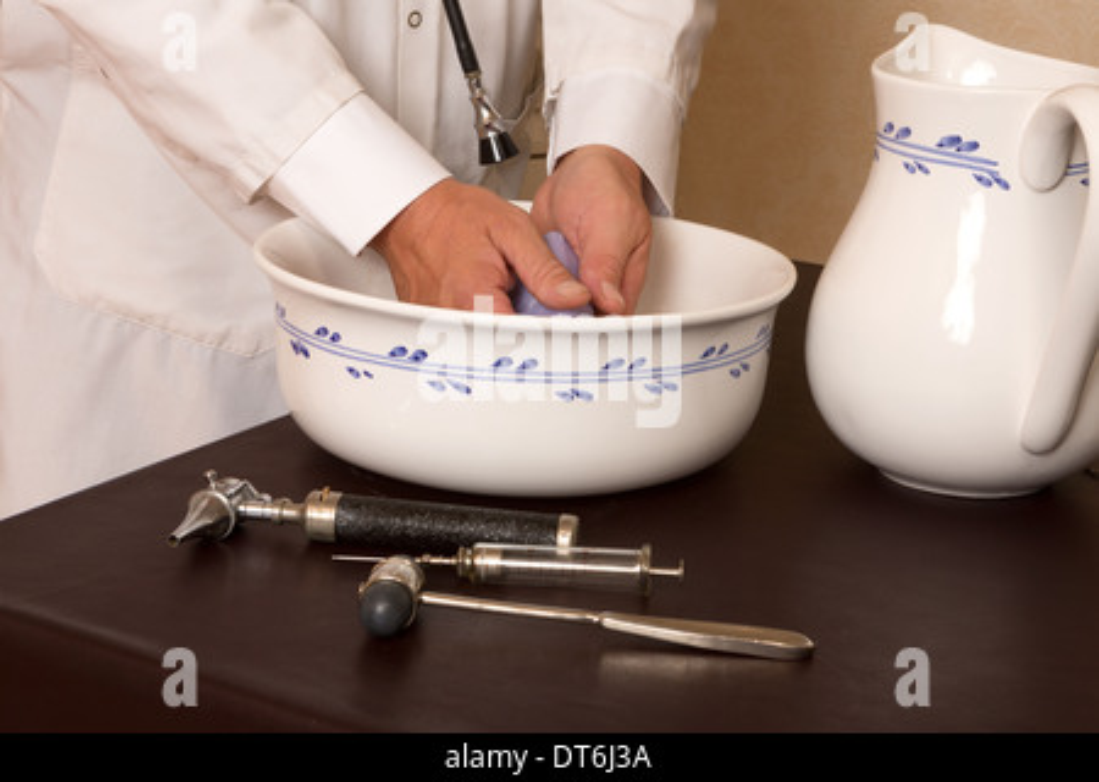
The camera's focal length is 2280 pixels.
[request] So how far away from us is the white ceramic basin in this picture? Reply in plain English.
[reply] Estimated at 4.2 ft.
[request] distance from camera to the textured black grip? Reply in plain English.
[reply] Close to 4.1 ft.
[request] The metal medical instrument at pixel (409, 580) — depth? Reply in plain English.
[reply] 3.9 ft.
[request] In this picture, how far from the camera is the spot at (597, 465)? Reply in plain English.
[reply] Somewhere near 4.4 ft.
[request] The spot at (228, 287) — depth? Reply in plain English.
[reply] Maybe 6.2 ft.
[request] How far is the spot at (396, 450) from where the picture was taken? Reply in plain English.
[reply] Somewhere near 4.4 ft.
